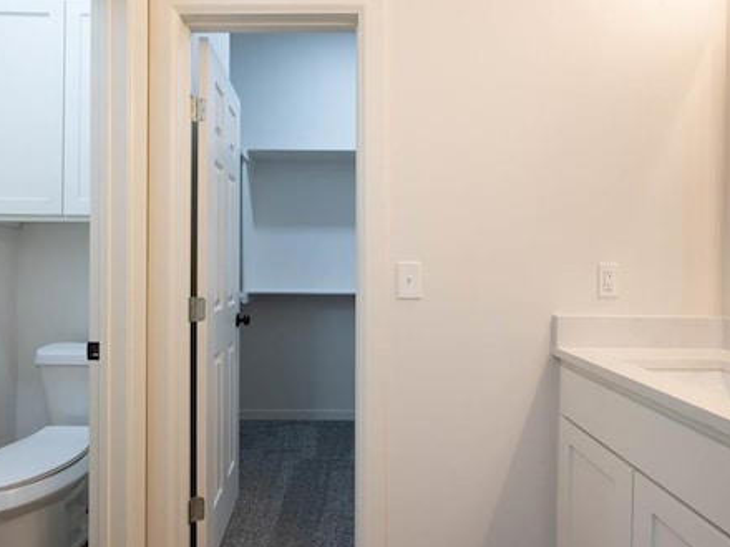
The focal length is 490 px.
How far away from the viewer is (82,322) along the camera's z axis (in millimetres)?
2280

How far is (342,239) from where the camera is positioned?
3.53 m

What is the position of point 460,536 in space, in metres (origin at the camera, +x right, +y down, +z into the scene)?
(0.31, 0.85, 1.61)

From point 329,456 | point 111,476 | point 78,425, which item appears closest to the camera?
point 111,476

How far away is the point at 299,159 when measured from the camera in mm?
3470

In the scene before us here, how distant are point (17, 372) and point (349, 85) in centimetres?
260

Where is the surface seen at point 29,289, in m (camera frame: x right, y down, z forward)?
(-1.56, 0.07, 2.30)

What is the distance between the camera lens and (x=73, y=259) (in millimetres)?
2284

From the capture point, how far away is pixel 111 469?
4.82 feet

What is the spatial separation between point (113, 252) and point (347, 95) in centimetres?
238

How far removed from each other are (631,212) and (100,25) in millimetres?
1735

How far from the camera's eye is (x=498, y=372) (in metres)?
1.61

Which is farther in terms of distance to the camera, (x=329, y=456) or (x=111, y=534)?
(x=329, y=456)

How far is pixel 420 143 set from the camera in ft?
5.21

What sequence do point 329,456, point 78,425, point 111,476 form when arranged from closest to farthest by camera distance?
point 111,476, point 78,425, point 329,456

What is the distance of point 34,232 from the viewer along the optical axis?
2300 millimetres

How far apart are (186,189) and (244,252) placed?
183 centimetres

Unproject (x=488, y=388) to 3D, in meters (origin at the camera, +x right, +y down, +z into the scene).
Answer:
(0.40, 0.38, 1.61)

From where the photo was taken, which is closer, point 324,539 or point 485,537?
point 485,537

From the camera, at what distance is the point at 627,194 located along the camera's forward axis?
63.1 inches

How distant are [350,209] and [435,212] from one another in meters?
1.97

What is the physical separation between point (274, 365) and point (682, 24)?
299 cm

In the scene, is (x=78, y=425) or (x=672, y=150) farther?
(x=78, y=425)
